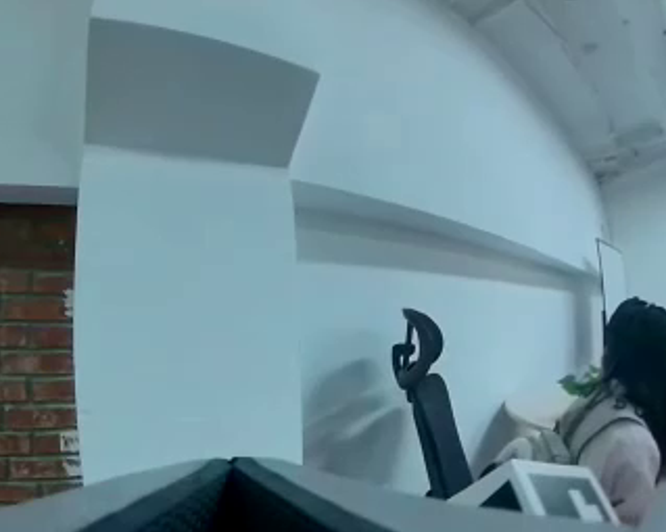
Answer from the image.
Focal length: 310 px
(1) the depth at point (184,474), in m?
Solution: 0.078 meters
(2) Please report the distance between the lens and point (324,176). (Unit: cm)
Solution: 80.2 centimeters
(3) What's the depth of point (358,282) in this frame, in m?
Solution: 1.036 meters
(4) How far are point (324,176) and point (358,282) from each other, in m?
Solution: 0.375 meters
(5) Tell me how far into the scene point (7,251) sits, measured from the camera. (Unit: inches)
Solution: 17.0 inches
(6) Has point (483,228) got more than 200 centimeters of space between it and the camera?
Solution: nope
